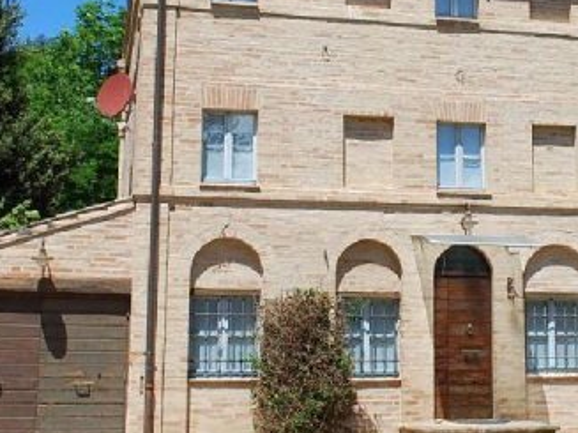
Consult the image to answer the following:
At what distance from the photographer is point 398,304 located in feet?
61.8

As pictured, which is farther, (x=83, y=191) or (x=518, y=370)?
(x=83, y=191)

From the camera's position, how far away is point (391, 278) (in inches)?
741

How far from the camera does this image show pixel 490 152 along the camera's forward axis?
19.3 metres

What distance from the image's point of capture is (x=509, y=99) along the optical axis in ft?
63.7

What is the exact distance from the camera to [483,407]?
18.9m

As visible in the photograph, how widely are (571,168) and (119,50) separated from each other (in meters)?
22.6

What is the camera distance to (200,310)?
18.3m

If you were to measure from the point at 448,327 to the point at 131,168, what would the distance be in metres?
6.21

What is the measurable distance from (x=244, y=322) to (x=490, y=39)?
662 centimetres

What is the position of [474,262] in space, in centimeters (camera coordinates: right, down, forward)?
(321, 80, 1909)

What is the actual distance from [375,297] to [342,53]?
422 centimetres

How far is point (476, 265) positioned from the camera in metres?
19.1

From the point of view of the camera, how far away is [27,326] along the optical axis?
1764 cm

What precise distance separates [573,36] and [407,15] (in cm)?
316

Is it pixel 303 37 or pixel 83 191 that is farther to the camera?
pixel 83 191

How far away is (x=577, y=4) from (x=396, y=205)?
205 inches

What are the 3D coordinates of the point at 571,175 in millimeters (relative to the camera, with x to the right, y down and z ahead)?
(5082, -715, 19537)

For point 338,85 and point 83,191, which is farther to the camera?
point 83,191

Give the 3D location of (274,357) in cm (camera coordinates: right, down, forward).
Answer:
(-20, 220, 1771)

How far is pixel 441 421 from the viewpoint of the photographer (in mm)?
18391
